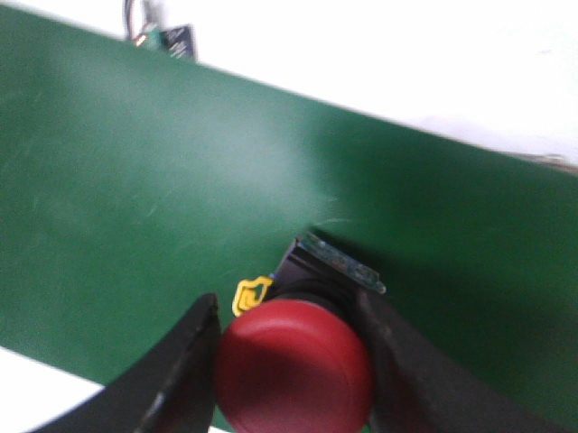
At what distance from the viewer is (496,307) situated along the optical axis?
0.176 m

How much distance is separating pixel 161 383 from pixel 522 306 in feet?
0.497

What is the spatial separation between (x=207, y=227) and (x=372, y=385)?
111mm

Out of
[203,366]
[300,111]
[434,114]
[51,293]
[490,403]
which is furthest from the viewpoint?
[434,114]

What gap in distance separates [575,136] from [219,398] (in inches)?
8.80

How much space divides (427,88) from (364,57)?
37mm

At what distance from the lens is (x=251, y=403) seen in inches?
3.73

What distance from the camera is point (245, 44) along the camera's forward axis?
0.246 meters

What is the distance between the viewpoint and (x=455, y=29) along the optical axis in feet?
0.757

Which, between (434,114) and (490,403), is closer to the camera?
(490,403)

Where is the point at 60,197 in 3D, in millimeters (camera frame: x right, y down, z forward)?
(-98, -4, 195)

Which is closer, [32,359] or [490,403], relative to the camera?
[490,403]

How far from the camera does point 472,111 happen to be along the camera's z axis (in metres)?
0.235

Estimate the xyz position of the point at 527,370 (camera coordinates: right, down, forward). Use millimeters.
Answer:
(96, 65, 178)

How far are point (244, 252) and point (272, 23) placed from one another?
13.1 centimetres

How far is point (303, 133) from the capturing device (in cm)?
17.6

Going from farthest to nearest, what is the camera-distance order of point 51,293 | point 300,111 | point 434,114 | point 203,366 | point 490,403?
point 434,114, point 51,293, point 300,111, point 203,366, point 490,403

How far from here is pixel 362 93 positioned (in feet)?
0.791

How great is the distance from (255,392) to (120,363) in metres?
0.132

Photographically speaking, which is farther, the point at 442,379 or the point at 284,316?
the point at 284,316

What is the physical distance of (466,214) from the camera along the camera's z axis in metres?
0.172

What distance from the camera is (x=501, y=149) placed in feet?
0.770

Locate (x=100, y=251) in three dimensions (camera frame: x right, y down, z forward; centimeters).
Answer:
(-8.1, 2.0, 19.6)
